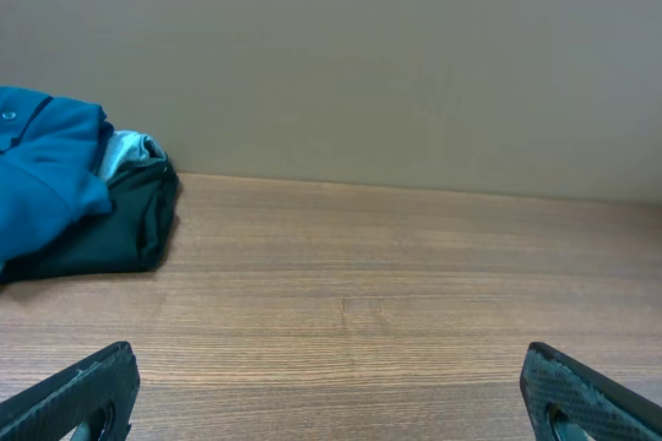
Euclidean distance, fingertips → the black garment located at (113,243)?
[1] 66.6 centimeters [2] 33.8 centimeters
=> [2]
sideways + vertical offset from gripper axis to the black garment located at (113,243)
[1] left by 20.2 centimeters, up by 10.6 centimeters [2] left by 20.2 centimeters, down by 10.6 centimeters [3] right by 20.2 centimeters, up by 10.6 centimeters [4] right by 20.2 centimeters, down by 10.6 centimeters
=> [2]
